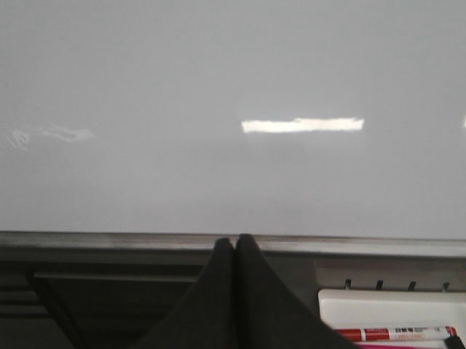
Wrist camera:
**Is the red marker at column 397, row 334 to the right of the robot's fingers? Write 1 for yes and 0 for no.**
1

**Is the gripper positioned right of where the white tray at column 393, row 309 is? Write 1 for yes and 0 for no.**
0

